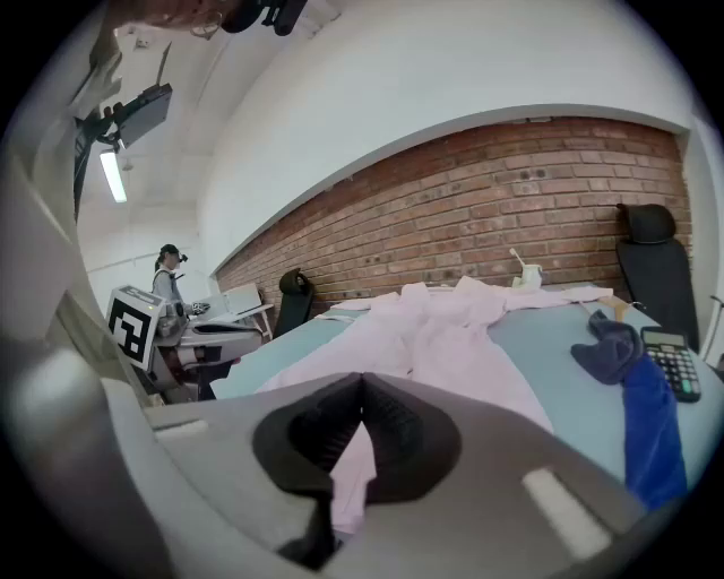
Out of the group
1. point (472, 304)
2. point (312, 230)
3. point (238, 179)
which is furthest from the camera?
point (238, 179)

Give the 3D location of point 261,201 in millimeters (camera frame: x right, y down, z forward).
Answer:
(-774, -673, 1110)

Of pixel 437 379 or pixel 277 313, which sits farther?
pixel 277 313

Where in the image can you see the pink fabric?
(353, 469)

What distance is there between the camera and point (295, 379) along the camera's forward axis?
0.326 metres

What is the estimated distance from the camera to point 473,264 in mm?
643

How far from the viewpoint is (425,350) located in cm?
32.9

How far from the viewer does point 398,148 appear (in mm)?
604

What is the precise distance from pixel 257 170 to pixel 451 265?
1.526 metres

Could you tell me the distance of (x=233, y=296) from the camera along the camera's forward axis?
1.435 metres

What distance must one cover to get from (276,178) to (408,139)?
0.882 meters

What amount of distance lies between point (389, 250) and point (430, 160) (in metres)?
0.462

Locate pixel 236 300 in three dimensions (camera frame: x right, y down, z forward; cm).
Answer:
(-124.0, 10.5, 145.6)

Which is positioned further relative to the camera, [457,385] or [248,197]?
[248,197]

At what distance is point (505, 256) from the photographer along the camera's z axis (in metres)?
0.564

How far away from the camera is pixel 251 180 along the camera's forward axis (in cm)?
112.8

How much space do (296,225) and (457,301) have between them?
44.43 inches

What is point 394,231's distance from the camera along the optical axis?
79.5 centimetres
